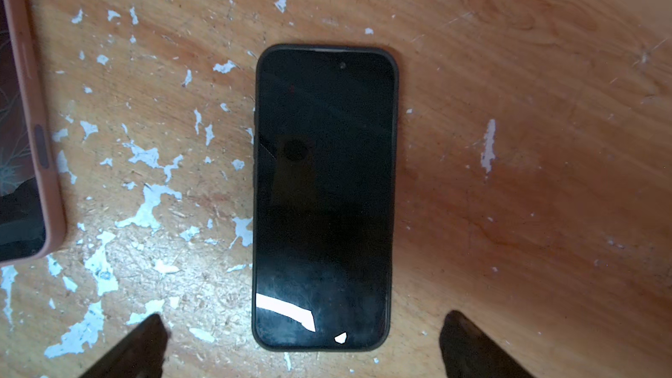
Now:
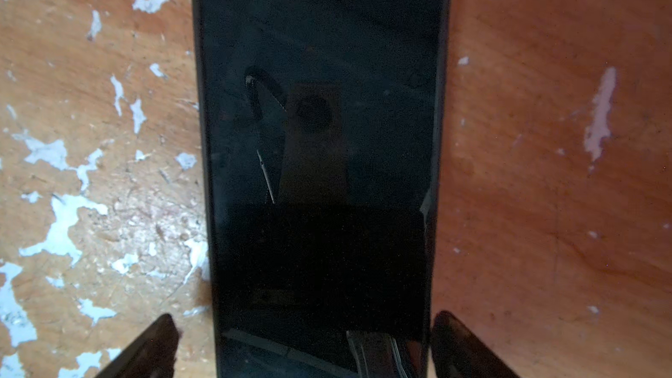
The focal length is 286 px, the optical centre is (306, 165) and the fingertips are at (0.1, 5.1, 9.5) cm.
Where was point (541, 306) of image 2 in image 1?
[463, 266]
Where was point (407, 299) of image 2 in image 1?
[377, 267]
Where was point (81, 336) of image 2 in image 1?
[150, 288]
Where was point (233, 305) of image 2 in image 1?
[265, 267]
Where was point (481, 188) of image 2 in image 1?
[422, 188]
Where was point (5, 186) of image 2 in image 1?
[112, 177]
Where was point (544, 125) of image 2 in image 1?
[457, 151]
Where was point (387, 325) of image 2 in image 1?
[364, 286]
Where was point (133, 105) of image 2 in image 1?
[206, 128]
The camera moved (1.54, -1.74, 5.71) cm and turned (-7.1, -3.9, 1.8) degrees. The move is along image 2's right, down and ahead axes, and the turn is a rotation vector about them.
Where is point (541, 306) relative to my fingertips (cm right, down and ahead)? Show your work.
In image 1: (463, 266)
Lens distortion: small
Corrected for the turn = (463, 266) rotated by (7.1, 3.9, -1.8) degrees = (486, 226)
Disparity in y = 226 - 306 = -80 px
Pixels from centre = 226 - 165 = 61 px
Depth = (focal length * move down - pixels from centre * move ahead) / disparity = (286 * (-1.74) - 61 * 5.71) / (-80) = (-497.64 - 348.31) / (-80) = -845.95 / (-80) = 10.6 cm
Right of the camera ≈ 8.8 cm
Down from the camera ≈ 4.9 cm
Offset = (right, down, depth) - fingertips = (8.8, 4.9, 10.6) - (0.1, 5.1, 9.5) = (8.7, -0.2, 1.1) cm
If I closed now, would that point be between the fingertips? no
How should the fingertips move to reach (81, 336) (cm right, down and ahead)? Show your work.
In image 1: (150, 288)
Lens distortion: small
Corrected for the turn = (150, 288) rotated by (7.1, 3.9, -1.8) degrees = (184, 249)
Disparity in x = 184 - 81 = 103 px
Pixels from centre = 184 - 306 = -122 px
Depth = (focal length * move right - pixels from centre * move ahead) / disparity = (286 * 1.54 - (-122) * 5.71) / 103 = (440.44 - (-696.62)) / 103 = 1137.06 / 103 = 11.0 cm
Right of the camera ≈ -8.6 cm
Down from the camera ≈ 6.1 cm
Offset = (right, down, depth) - fingertips = (-8.6, 6.1, 11.0) - (0.1, 5.1, 9.5) = (-8.7, 1.0, 1.5) cm
If I closed now, would that point be between the fingertips? no
